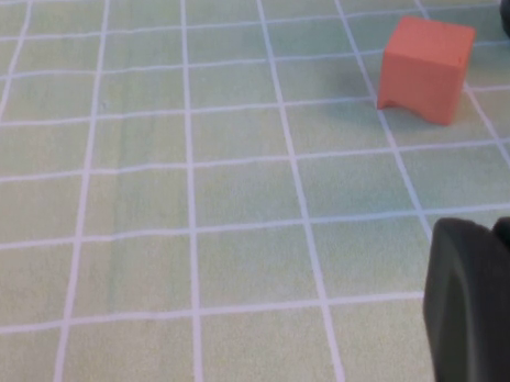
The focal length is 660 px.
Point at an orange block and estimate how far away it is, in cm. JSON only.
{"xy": [425, 69], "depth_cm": 30.5}
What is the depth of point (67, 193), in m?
0.299
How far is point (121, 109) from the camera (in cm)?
34.1
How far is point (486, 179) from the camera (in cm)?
29.3
